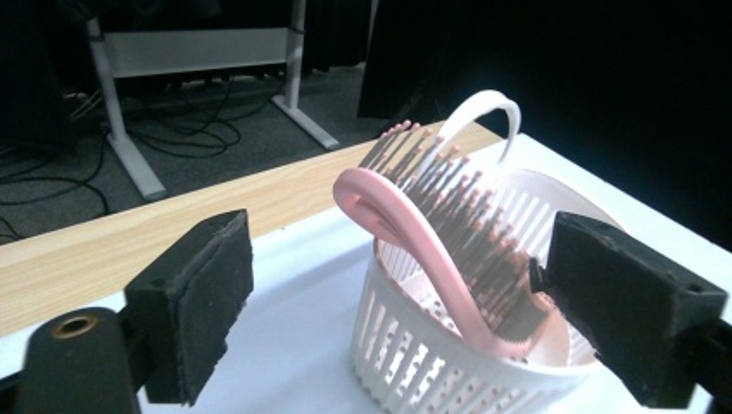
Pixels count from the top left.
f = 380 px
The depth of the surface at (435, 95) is 151 cm.
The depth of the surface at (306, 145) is 158 cm.
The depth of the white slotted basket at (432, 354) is 15 cm.
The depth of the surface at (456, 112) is 17 cm.
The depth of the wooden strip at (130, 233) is 29 cm.
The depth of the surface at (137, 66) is 129 cm.
